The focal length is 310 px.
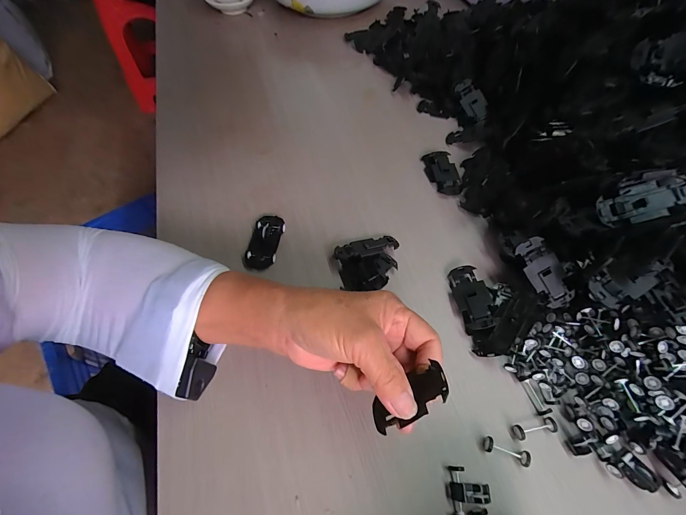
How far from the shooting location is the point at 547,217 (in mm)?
281

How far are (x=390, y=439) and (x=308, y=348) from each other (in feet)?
0.349

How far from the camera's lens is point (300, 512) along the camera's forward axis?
0.734 ft

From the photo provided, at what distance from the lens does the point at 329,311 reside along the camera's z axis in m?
0.203

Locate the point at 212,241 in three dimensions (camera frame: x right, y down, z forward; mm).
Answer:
(-142, -17, 342)

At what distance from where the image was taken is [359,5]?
1.849 ft

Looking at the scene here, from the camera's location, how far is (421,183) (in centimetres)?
37.7

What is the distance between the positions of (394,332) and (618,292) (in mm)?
180

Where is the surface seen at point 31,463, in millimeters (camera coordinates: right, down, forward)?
(-172, 114, 174)

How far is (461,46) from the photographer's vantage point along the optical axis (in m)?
0.440

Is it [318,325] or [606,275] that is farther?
[606,275]

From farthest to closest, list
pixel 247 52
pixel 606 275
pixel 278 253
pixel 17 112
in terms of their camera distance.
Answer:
pixel 17 112 > pixel 247 52 > pixel 278 253 > pixel 606 275

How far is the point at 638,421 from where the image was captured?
8.91 inches

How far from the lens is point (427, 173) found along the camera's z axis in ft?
1.270

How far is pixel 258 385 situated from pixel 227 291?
0.093 meters

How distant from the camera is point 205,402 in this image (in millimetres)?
267

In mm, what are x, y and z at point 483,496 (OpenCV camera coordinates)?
(96, 164, 216)

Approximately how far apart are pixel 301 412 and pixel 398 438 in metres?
0.079

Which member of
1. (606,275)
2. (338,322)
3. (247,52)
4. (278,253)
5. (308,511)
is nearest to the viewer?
(338,322)

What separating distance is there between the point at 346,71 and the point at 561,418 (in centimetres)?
55.1

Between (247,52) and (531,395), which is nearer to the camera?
(531,395)

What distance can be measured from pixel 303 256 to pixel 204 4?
58.4cm

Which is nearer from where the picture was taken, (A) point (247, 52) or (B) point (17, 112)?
(A) point (247, 52)
